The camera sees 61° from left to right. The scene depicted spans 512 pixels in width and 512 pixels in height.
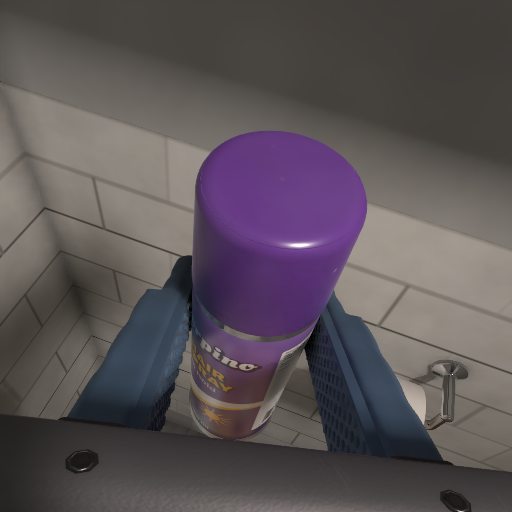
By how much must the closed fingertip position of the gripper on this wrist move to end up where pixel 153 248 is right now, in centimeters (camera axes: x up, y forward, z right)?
(2.6, 40.8, -14.2)

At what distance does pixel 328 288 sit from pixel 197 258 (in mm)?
38

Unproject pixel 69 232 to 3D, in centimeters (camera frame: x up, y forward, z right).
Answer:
(3.5, 65.6, -27.9)

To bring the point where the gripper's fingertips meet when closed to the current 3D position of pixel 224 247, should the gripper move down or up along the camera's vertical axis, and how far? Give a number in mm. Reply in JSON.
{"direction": "up", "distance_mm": 17}

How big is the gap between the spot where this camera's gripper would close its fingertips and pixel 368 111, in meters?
0.226

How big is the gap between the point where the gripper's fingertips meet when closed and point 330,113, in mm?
226

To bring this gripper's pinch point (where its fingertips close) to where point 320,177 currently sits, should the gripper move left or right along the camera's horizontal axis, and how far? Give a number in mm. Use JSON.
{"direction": "right", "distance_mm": 19}

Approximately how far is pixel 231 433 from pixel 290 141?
0.155 metres

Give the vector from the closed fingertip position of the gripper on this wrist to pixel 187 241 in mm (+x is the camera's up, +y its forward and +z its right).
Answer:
(34, 369, -88)

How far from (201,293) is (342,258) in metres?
0.045

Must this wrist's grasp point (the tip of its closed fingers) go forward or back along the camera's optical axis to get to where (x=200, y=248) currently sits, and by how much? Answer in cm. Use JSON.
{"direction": "back", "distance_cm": 8.9}

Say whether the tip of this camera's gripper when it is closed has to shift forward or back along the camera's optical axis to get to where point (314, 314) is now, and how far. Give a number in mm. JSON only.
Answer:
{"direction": "back", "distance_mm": 75}

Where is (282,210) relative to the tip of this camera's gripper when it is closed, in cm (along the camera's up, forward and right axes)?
(2.6, -10.1, 0.9)

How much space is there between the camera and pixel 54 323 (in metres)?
0.769

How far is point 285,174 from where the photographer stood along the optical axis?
0.114m

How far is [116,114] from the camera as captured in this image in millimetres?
453

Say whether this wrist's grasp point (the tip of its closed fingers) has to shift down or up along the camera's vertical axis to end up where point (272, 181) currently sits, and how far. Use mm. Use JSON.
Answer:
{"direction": "up", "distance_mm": 34}

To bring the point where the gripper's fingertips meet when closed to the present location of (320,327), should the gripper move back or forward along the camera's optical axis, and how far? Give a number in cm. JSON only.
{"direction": "back", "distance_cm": 5.2}

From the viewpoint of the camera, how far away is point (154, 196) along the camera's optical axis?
1.740 ft

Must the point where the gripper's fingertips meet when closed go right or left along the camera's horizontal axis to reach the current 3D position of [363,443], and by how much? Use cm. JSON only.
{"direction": "right", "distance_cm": 2.6}
